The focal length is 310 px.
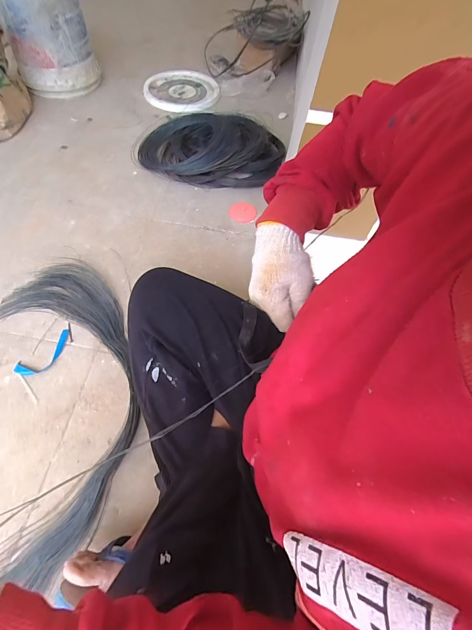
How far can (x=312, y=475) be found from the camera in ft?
0.816

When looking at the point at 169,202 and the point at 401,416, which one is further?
the point at 169,202

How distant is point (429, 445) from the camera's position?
16.8cm

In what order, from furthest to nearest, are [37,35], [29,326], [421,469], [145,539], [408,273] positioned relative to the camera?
[37,35], [29,326], [145,539], [408,273], [421,469]

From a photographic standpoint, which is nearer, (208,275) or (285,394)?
(285,394)

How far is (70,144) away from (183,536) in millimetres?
1040

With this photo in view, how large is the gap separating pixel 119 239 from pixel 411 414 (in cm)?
74.2

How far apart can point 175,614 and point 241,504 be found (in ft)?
0.635

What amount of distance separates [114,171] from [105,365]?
0.587 m

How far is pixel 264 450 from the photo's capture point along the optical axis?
0.350m

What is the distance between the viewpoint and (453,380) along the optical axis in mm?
162

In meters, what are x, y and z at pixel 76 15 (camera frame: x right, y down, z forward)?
(-0.467, -0.879, 0.792)

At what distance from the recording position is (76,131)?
92.5cm

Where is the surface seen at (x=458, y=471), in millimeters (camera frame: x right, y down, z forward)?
(101, 69, 156)

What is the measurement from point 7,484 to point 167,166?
81.3 centimetres

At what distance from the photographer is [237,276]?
77.8 centimetres

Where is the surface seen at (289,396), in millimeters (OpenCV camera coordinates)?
(49, 73, 305)

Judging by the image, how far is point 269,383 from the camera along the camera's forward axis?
0.336m

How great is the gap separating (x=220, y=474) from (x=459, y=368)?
1.226 feet

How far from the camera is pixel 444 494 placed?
0.524ft

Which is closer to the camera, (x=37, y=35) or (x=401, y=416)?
(x=401, y=416)

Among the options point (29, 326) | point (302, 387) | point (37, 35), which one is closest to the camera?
point (302, 387)

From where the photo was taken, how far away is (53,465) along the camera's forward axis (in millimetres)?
552
